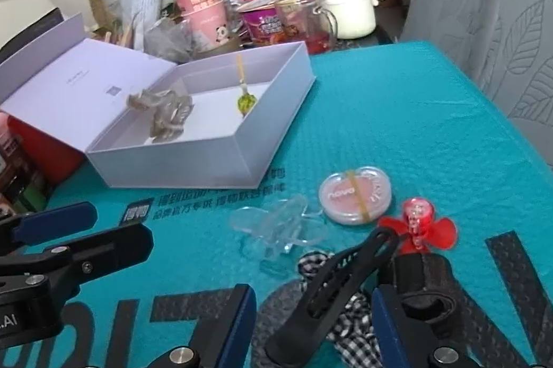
1. Suppose scene points in front of the lens get negative z values. Which object's z is the maximum of the two, the black hair clip located at <336, 295> or the round pink compact located at <356, 195>?
the black hair clip
2. If you reflected this image in a mirror held along its side edge, would the reflection show the black hair clip located at <336, 295> to the left or right of the red toy fan located at <419, 228>?
right
3. If you cropped rows off the top of the photo one at a time, which of the red toy fan located at <419, 228> or the black hair clip located at <336, 295> would disappear first?
the red toy fan
4. In normalised coordinates running from -1 at the right edge to +1 at the left edge, is the gingham bow located at <363, 358>'s horizontal coordinate positive or negative?
negative
5. In a depth map coloured red for near and blue for far, would the gingham bow located at <363, 358> be redder than the round pink compact located at <356, 195>?
yes
6. If this image loads line by line from the top down, which of the gingham bow located at <363, 358> or the dark folded strap located at <427, 278> appears on screen first?
the dark folded strap
